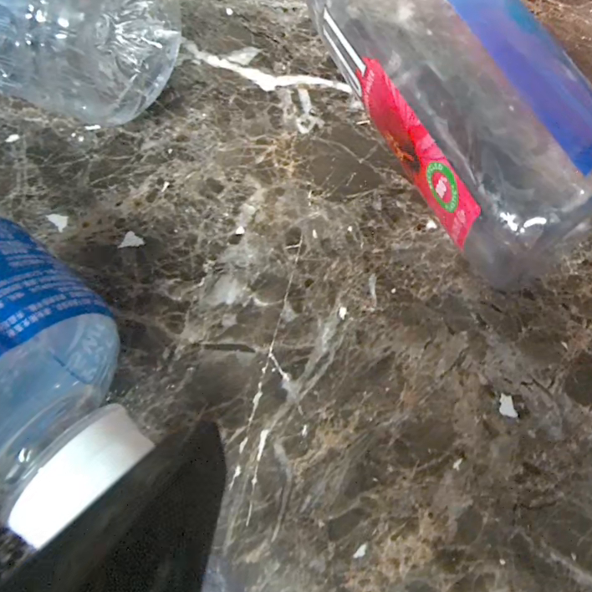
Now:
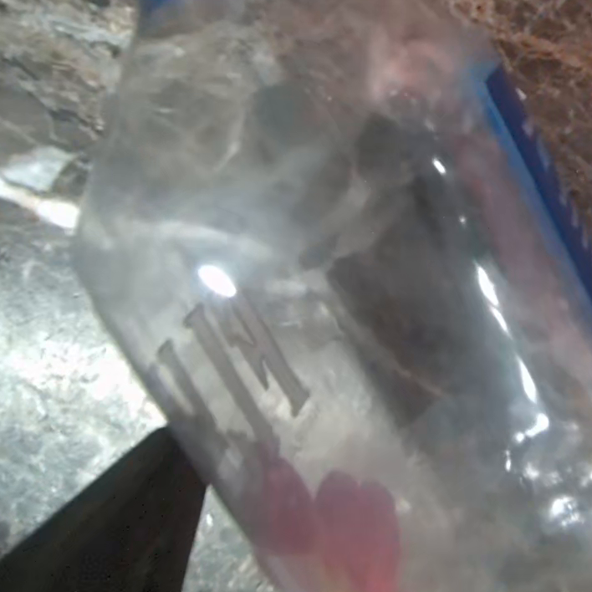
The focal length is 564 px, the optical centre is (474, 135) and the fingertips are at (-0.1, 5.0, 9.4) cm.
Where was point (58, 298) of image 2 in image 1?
[245, 112]
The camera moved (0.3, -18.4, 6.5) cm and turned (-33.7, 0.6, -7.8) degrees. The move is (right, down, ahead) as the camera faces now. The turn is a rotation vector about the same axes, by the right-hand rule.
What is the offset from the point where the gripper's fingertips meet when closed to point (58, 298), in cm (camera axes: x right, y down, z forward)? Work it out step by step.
In image 1: (245, 112)
Lens distortion: small
Corrected for the turn = (245, 112) rotated by (33.7, -0.6, 7.8) degrees = (211, -321)
Parallax in y = -321 − 298 = -619 px
Pixels from centre = -321 − 135 = -456 px
Depth = (focal length × move down − pixels from centre × move ahead) / parallax = (564 × (-18.4) − (-456) × 6.5) / (-619) = (-10377.6 − (-2964)) / (-619) = -7413.6 / (-619) = 12.0 cm
Right of the camera ≈ -8.9 cm
Down from the camera ≈ 3.2 cm
From the fingertips = (right, down, depth) − fingertips = (-8.9, 3.2, 12.0) − (-0.1, 5.0, 9.4) = (-8.8, -1.8, 2.6) cm
If I closed now, would that point be between the fingertips? no
